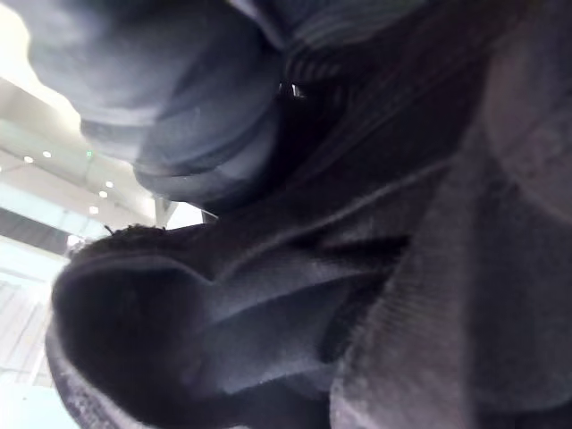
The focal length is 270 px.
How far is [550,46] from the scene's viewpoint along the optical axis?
0.04 meters

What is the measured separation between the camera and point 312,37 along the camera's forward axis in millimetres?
62

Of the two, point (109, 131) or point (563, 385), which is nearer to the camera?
point (563, 385)

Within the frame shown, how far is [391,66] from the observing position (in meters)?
0.06

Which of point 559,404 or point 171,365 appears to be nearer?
point 559,404

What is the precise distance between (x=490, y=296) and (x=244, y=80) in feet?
0.21

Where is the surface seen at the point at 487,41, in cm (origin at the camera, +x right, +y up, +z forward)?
(4.1, 3.6, 5.3)

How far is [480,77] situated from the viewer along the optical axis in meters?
0.05

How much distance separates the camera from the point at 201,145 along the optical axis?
0.07 m

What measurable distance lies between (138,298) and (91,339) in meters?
0.01

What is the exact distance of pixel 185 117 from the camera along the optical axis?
0.208 ft

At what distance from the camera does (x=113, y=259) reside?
6.2cm

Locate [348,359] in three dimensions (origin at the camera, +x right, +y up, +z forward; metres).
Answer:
(0.015, -0.030, 0.060)

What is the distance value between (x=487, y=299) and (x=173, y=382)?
0.07 m

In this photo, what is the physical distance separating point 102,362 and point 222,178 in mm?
50

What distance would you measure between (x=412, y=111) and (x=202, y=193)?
0.06 m

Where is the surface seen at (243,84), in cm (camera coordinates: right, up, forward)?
(-0.8, 3.1, 6.1)

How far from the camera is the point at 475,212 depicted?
0.181ft

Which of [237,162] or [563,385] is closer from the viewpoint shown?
[563,385]

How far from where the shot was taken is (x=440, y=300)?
0.178 ft
